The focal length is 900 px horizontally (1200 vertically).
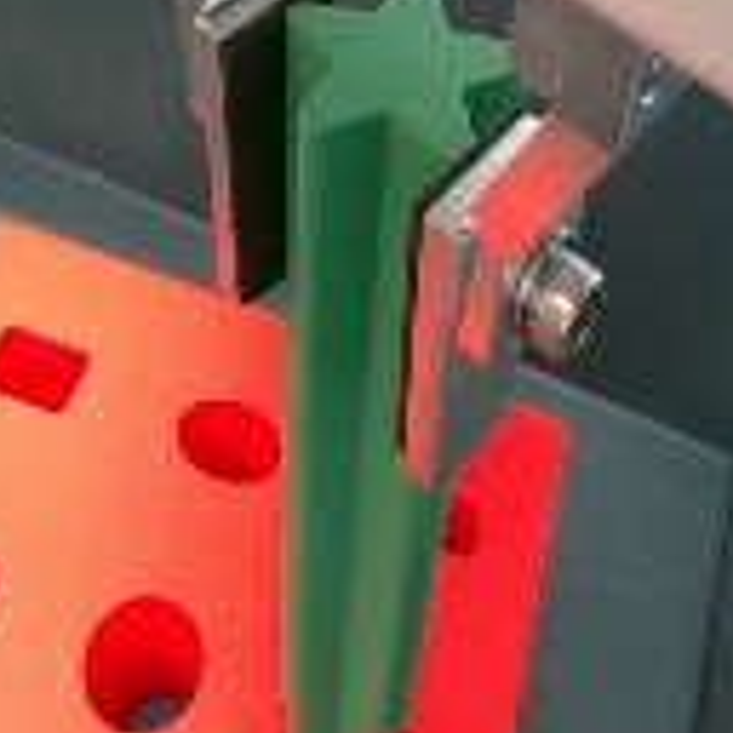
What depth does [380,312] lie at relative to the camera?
5.81 inches

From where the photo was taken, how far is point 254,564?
278mm

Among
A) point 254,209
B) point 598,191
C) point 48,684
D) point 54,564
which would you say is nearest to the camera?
point 254,209

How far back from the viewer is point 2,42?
0.424 metres

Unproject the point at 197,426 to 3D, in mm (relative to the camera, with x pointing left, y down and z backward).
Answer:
(60, 16, -314)

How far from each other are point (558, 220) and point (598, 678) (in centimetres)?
24.1

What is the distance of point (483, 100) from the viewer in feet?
0.456

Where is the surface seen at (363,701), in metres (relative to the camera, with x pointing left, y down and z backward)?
(0.001, 0.058, -0.201)

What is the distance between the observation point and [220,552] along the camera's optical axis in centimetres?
27.9

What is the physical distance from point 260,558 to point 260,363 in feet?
0.207

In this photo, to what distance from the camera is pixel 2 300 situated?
32.8cm

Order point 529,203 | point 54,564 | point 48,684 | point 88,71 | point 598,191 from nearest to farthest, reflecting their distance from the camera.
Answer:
point 529,203, point 48,684, point 54,564, point 598,191, point 88,71

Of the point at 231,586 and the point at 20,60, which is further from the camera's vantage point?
the point at 20,60

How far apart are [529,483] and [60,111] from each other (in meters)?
0.266

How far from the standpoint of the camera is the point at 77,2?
398 mm

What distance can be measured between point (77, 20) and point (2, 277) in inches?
4.43

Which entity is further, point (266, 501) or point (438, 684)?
point (266, 501)

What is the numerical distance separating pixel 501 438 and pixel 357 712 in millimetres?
125

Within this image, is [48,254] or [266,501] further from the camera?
[48,254]

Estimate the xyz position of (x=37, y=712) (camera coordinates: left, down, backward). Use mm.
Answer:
(95, 75, -245)

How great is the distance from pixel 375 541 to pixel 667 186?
218 millimetres

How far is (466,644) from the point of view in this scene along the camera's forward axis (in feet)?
0.883

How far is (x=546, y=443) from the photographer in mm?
313
